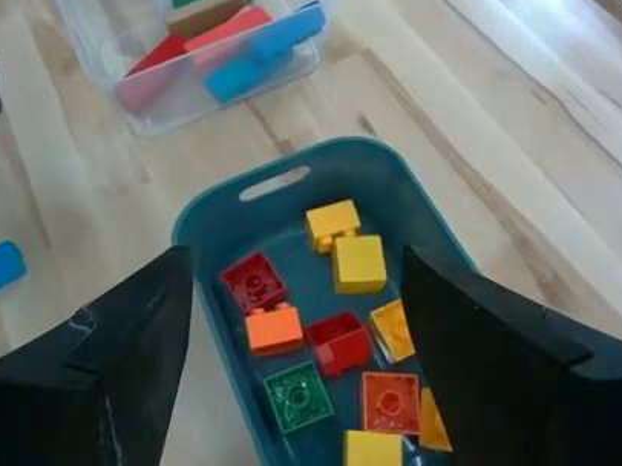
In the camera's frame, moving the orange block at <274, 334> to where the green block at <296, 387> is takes 1.3 centimetres right, 3.1 centimetres down and 0.2 centimetres back.
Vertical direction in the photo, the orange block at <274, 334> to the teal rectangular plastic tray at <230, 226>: up.
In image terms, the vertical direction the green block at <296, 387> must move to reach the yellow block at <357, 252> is up.
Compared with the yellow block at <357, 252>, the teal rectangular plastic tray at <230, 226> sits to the left in the photo.
